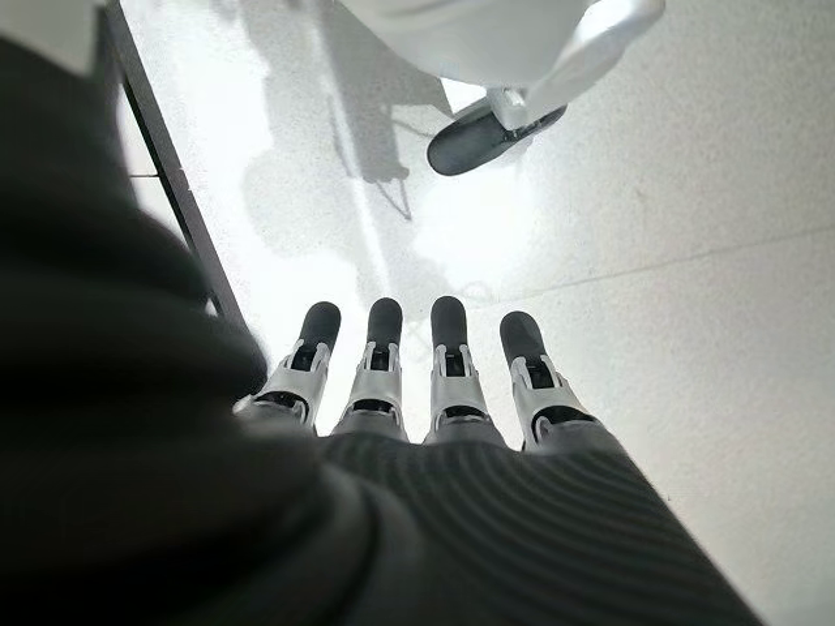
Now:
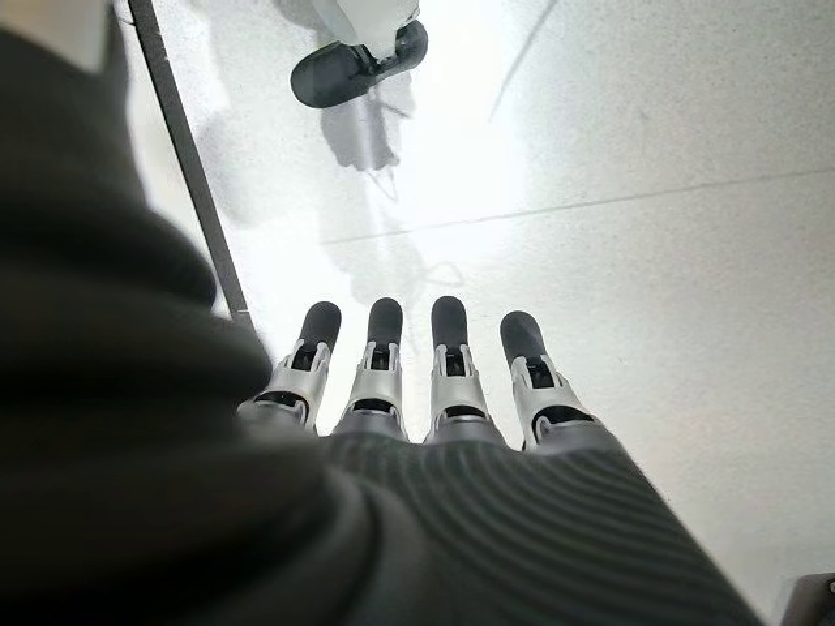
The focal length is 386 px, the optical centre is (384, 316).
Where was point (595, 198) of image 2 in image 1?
[603, 274]
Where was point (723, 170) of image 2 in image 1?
[730, 236]
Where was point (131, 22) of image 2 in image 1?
[157, 173]
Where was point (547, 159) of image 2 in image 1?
[549, 242]
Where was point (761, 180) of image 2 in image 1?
[771, 242]
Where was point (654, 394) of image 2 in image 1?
[691, 455]
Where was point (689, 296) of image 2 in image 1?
[713, 358]
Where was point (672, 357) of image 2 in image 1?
[705, 418]
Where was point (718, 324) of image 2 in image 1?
[747, 382]
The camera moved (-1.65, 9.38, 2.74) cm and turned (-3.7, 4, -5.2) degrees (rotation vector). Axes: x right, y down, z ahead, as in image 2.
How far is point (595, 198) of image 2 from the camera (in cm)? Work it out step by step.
Match in image 1: (603, 274)
Lens distortion: small
With the camera's turn undone = (603, 274) rotated by (3.7, -4, 5.2) degrees = (574, 269)
Disparity in y = 269 − 198 = 71 px
Pixels from centre = 269 − 316 = -47 px
Depth = (focal length × move down − pixels from centre × move ahead) ÷ disparity = (386 × 9.38 − (-47) × 2.74) ÷ 71 = (3620.68 − (-128.78)) ÷ 71 = 3749.46 ÷ 71 = 52.8 cm
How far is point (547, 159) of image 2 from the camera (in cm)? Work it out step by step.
Match in image 1: (549, 242)
Lens distortion: small
With the camera's turn undone = (549, 242) rotated by (3.7, -4, 5.2) degrees = (527, 232)
Disparity in y = 232 − 159 = 73 px
Pixels from centre = 232 − 316 = -84 px
Depth = (focal length × move down − pixels from centre × move ahead) ÷ disparity = (386 × 9.38 − (-84) × 2.74) ÷ 73 = (3620.68 − (-230.16)) ÷ 73 = 3850.84 ÷ 73 = 52.8 cm
